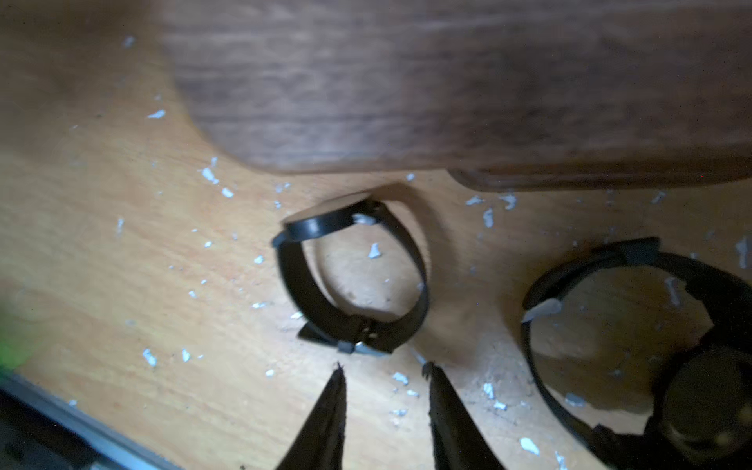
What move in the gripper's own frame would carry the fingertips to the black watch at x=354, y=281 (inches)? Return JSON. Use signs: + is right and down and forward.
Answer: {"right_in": -0.6, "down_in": -0.2, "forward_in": 2.0}
